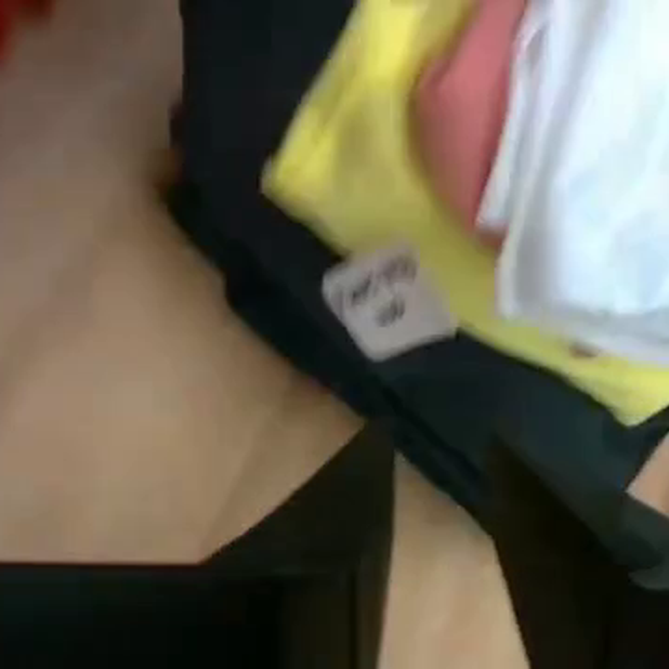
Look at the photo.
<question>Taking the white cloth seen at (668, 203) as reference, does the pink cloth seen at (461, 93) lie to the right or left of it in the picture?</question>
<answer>left</answer>
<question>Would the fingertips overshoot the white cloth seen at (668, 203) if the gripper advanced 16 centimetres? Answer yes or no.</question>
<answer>yes</answer>
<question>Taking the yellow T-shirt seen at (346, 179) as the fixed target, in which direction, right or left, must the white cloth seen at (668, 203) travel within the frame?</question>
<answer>left</answer>
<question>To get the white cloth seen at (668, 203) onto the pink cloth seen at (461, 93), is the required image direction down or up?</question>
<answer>up</answer>
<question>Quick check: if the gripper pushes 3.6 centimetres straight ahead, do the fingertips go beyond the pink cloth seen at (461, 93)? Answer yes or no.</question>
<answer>no</answer>
